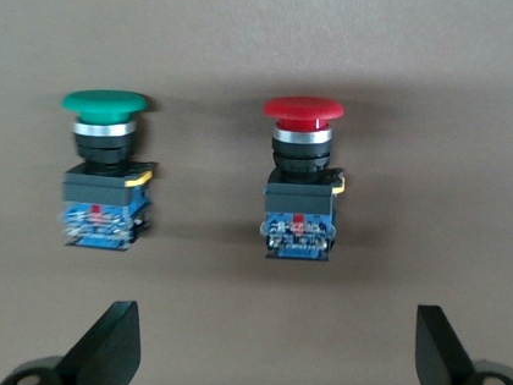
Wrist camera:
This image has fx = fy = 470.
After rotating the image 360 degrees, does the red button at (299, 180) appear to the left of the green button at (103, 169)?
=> No
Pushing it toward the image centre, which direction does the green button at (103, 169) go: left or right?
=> Right
